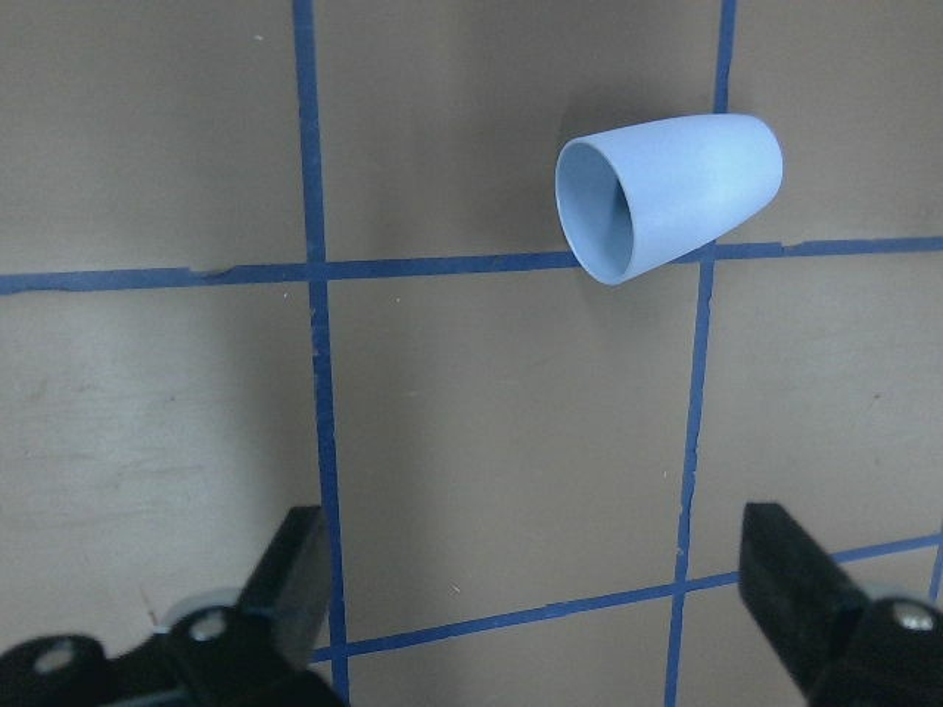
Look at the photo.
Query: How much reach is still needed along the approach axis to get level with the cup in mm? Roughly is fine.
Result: roughly 195 mm
